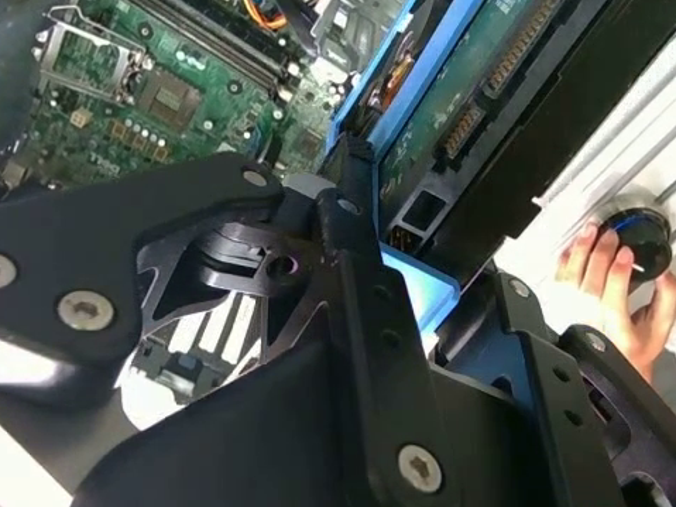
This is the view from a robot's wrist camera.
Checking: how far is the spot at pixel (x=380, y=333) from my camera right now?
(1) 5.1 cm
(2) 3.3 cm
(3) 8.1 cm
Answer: (3)
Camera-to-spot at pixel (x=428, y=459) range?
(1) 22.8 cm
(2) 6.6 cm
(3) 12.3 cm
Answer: (2)
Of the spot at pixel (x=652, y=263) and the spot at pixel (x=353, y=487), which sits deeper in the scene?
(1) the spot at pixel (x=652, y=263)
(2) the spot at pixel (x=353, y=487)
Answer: (1)
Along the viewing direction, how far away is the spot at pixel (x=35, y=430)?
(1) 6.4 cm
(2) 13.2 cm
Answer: (1)
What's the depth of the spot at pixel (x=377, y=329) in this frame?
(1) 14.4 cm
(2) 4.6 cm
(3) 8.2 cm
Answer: (3)
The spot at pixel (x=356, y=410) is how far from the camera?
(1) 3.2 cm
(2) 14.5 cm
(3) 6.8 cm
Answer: (3)
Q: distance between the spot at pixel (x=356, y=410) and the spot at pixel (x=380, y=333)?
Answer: 1.5 cm
